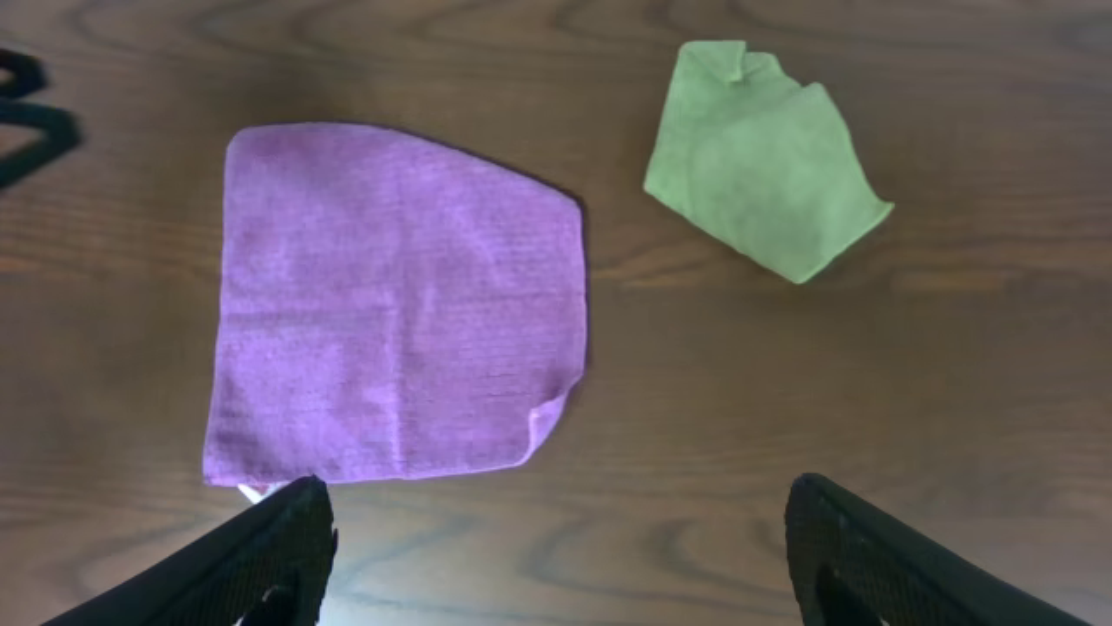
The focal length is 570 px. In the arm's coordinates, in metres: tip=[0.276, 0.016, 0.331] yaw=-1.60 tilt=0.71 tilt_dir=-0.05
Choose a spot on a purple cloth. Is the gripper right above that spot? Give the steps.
Purple cloth: at (403, 338)
Where the gripper would land: (541, 483)
Offset right in the image: about -0.109 m
Offset up in the image: about 0.108 m
Image right, in the arm's axes = (cos(yaw), sin(yaw)) = (cos(-1.60), sin(-1.60)) = (-0.029, -1.000)
Image up, in the arm's axes = (-sin(yaw), cos(yaw)) = (1.000, -0.029)
Move = offset right * image right + offset up * image up = -0.109 * (-0.029, -1.000) + 0.108 * (1.000, -0.029) = (0.111, 0.106) m
Goal = tip + move = (0.276, 0.016) + (0.111, 0.106) = (0.387, 0.122) m
Distance to move = sqrt(0.111^2 + 0.106^2) = 0.153 m
Lined up (within 0.02 m)? 0.153 >= 0.02, so no
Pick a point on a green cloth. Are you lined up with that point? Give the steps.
Green cloth: at (754, 167)
Where the gripper would land: (541, 483)
Offset right in the image: about 0.169 m
Offset up in the image: about 0.246 m
Image right, in the arm's axes = (cos(yaw), sin(yaw)) = (cos(-1.60), sin(-1.60)) = (-0.029, -1.000)
Image up, in the arm's axes = (-sin(yaw), cos(yaw)) = (1.000, -0.029)
Move = offset right * image right + offset up * image up = 0.169 * (-0.029, -1.000) + 0.246 * (1.000, -0.029) = (0.241, -0.176) m
Goal = tip + move = (0.276, 0.016) + (0.241, -0.176) = (0.517, -0.160) m
Distance to move = sqrt(0.241^2 + (-0.176)^2) = 0.298 m
Lined up (within 0.02 m)? 0.298 >= 0.02, so no
